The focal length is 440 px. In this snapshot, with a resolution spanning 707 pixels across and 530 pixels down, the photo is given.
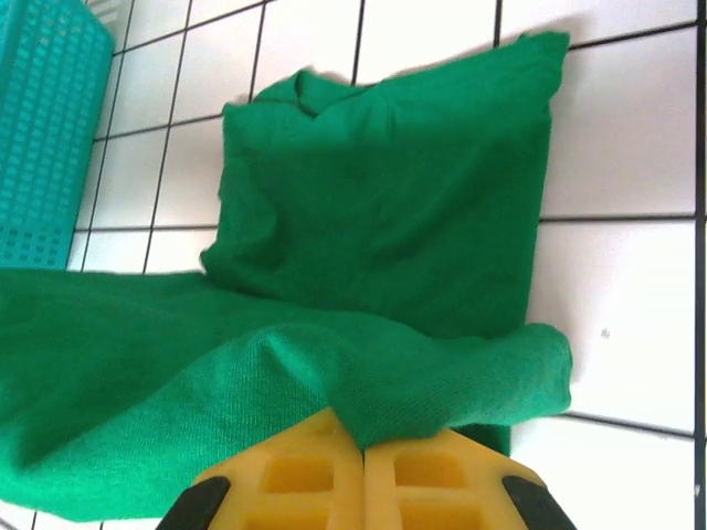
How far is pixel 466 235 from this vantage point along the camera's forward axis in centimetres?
25.0

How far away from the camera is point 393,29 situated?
0.30 m

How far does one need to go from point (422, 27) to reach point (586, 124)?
0.13 metres

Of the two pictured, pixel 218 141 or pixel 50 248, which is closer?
pixel 218 141

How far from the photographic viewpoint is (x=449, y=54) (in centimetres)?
28.1

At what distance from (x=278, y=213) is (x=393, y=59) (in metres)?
0.13

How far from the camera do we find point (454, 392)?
87mm

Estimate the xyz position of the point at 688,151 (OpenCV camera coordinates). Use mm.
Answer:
(163, -57, 210)

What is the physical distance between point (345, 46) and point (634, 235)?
23.5 centimetres

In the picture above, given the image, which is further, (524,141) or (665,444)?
(524,141)

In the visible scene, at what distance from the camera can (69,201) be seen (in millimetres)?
446

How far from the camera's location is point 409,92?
0.28 m

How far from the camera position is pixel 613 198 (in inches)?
8.74

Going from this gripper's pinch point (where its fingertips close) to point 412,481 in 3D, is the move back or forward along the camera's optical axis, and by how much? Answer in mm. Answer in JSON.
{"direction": "back", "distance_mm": 22}

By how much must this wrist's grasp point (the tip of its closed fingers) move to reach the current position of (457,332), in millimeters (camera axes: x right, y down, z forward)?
(55, 0, 147)

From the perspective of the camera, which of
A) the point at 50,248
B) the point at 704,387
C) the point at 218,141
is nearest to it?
the point at 704,387

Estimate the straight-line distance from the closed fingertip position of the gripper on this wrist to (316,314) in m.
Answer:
0.17

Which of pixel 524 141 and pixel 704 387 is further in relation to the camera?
pixel 524 141

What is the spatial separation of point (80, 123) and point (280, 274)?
316 millimetres

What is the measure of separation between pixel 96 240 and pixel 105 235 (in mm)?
15

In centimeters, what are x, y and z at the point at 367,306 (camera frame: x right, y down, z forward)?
(0.9, 2.2, 26.7)

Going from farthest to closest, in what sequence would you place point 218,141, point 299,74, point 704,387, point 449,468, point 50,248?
1. point 50,248
2. point 218,141
3. point 299,74
4. point 704,387
5. point 449,468

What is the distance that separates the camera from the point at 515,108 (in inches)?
9.77

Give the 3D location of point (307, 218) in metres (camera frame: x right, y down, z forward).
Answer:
(-0.031, -0.036, 0.300)

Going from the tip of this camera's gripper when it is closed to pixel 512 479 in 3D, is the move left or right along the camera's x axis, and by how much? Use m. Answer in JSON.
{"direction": "right", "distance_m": 0.020}

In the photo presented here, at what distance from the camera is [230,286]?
303 mm

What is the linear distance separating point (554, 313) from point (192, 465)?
0.623ft
